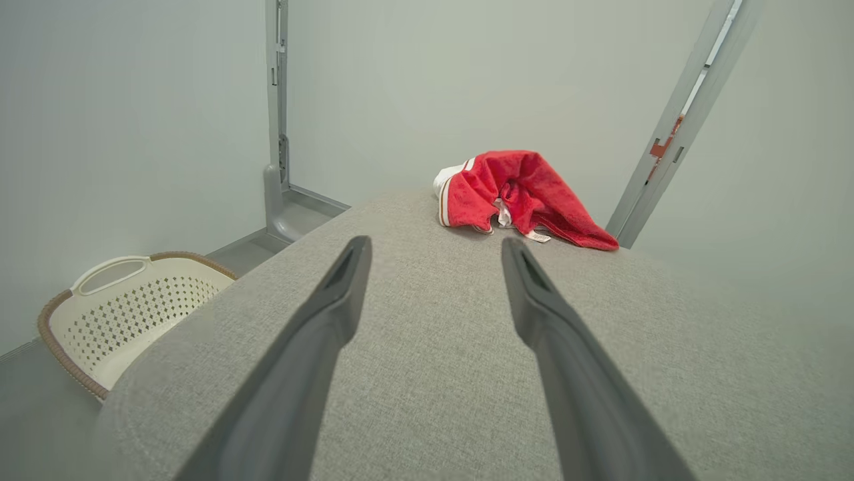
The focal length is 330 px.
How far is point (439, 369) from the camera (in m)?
0.24
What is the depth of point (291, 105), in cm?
98.0
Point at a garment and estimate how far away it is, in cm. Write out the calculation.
Pixel: (520, 196)
Endpoints: (522, 235), (536, 152)
Apparent span = sqrt((536 - 522)^2 + (235 - 152)^2) = 84 px
Real span ≈ 10.9 cm
Depth = focal length * real span / apparent span = 330 * 10.9 / 84 = 42.8 cm
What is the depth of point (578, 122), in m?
0.71
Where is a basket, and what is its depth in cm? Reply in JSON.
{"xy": [127, 301], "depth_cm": 55.6}
